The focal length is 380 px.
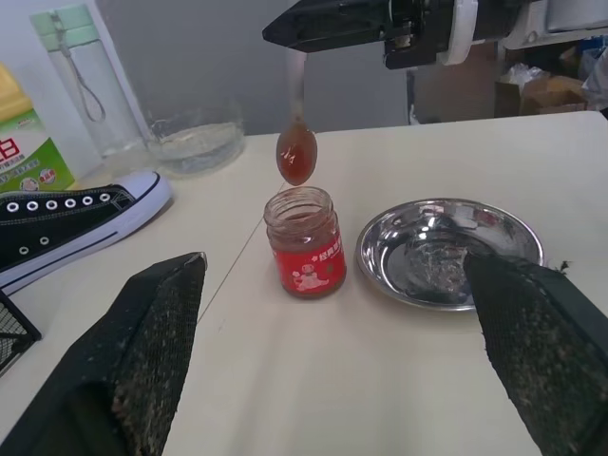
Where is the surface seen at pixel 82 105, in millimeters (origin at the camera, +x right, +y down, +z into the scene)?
(-315, -180, 527)

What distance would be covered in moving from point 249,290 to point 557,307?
295 mm

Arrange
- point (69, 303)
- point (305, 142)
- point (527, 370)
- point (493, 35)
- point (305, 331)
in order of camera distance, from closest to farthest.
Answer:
point (527, 370)
point (493, 35)
point (305, 142)
point (305, 331)
point (69, 303)

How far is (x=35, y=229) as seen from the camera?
407mm

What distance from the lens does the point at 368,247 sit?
1.066 ft

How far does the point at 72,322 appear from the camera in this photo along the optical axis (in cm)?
35.1

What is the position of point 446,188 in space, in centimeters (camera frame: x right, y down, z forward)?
(15.6, -4.8, 41.3)

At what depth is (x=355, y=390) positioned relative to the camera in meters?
0.242

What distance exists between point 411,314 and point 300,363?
0.090 metres

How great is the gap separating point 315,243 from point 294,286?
0.151ft

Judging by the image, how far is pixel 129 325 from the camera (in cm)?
6.3

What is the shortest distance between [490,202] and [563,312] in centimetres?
34.6

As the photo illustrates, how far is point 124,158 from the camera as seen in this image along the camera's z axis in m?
0.588

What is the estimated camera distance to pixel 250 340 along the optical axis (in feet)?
0.964

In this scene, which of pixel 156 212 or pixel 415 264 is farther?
pixel 156 212

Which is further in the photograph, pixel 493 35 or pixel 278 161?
pixel 278 161

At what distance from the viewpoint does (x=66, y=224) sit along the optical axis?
0.422 metres

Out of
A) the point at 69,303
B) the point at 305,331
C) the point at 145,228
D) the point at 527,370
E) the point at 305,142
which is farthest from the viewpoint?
the point at 145,228

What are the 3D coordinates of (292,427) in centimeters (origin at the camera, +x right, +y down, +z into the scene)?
(-0.8, 12.0, 23.1)

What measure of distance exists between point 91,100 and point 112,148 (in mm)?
77

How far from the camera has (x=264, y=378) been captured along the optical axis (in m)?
0.264

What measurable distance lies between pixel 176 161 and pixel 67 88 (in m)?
0.175

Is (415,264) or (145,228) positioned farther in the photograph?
(145,228)
